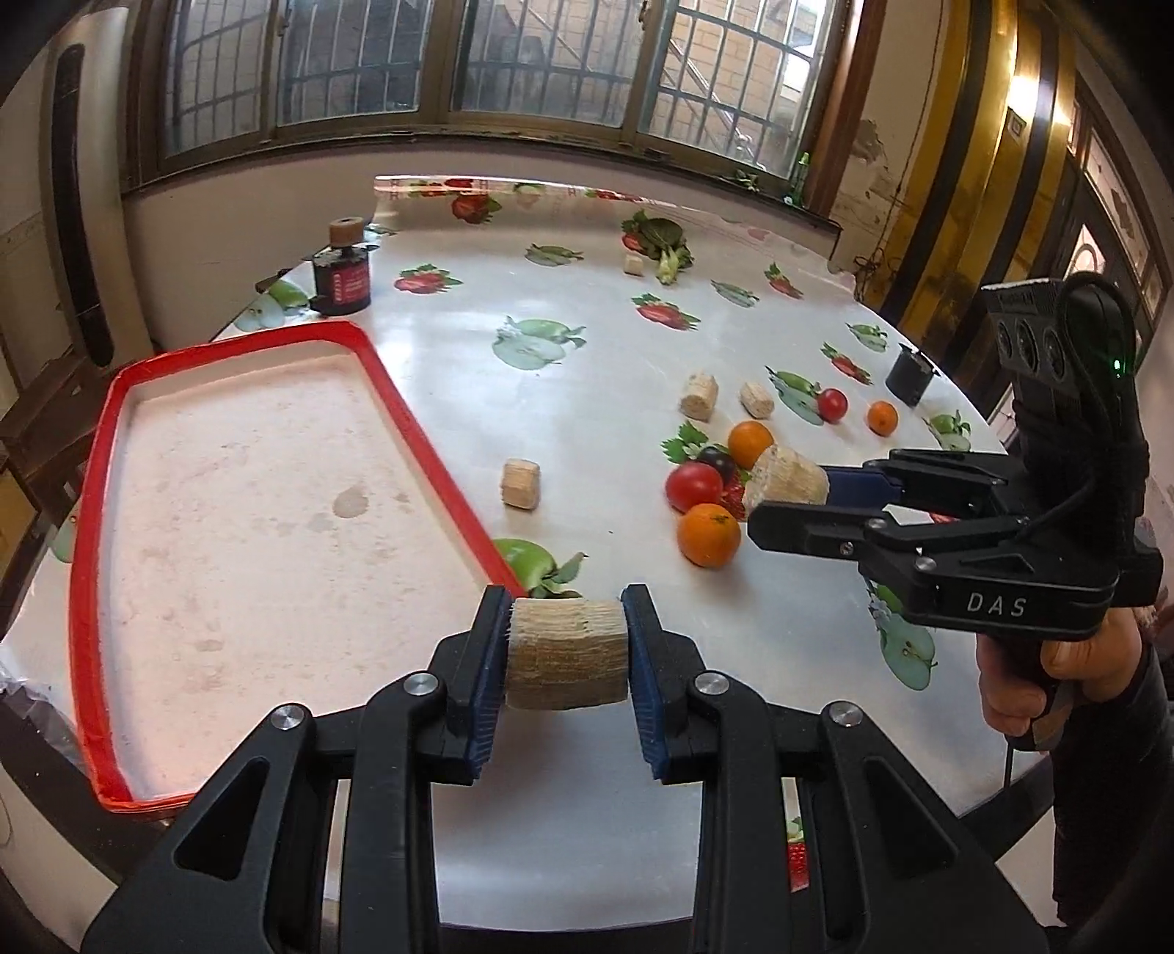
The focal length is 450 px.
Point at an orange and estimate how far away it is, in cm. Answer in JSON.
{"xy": [706, 531], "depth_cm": 22.8}
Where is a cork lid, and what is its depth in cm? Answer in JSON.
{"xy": [344, 230], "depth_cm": 32.9}
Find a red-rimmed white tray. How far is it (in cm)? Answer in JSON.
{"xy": [279, 541], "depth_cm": 19.8}
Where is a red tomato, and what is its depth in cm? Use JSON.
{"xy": [690, 485], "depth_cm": 25.6}
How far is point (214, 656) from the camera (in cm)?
14.5
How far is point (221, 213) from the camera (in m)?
1.089
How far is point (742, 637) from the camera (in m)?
0.215
